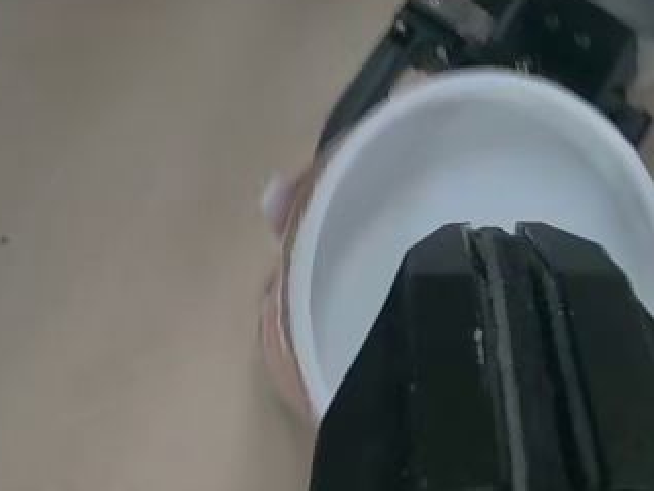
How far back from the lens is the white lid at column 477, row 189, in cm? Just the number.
12.7
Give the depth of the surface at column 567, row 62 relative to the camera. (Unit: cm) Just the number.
20.1
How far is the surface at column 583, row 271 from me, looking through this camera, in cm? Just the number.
7.4
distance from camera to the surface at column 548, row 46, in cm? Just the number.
20.0
